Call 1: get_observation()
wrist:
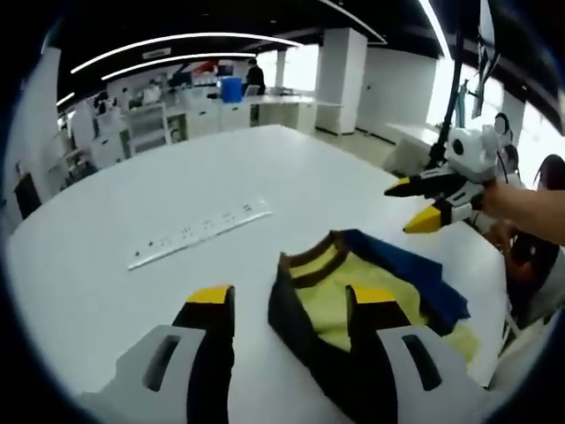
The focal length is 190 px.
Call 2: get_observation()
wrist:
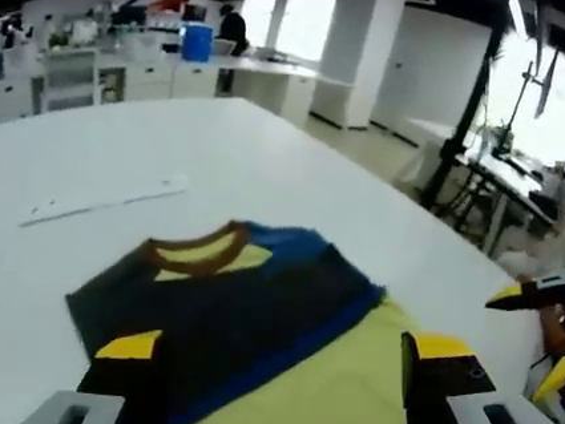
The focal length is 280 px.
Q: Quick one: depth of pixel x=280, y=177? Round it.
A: Approximately 54 cm.
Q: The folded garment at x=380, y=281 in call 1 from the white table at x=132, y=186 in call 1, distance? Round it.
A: Approximately 60 cm.
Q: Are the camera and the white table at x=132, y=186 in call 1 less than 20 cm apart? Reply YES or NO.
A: NO.
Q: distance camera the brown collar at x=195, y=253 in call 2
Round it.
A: Approximately 32 cm.
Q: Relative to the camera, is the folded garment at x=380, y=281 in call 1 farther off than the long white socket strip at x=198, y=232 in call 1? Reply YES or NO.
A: NO.
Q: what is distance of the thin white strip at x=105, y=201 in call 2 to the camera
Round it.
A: Approximately 36 cm.
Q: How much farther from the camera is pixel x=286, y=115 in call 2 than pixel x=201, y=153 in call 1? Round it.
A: 245 cm.
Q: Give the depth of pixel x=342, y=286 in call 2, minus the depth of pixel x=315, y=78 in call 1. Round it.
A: -378 cm.
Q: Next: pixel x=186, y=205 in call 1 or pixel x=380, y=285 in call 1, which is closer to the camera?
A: Pixel x=380, y=285 in call 1.
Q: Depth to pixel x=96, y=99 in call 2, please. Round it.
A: Approximately 164 cm.
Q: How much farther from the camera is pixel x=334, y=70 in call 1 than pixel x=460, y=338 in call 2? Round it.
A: 292 cm.
